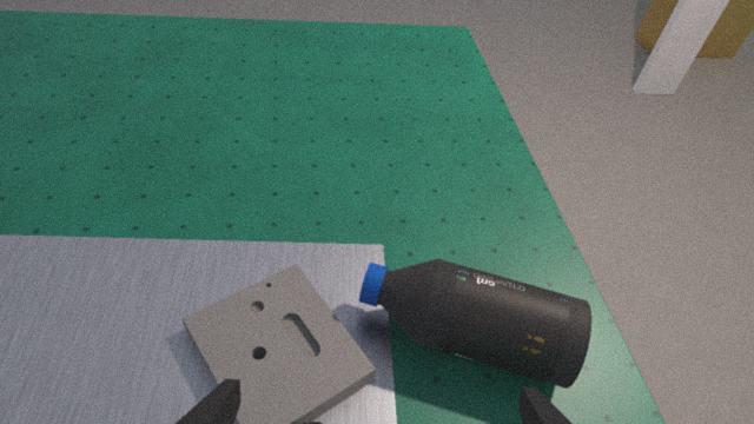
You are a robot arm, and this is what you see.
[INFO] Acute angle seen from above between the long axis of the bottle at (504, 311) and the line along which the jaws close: 14 degrees
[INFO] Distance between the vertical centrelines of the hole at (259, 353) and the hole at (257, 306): 3.7 centimetres
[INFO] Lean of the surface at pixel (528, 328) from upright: 56 degrees
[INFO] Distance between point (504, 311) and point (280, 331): 15.3 centimetres
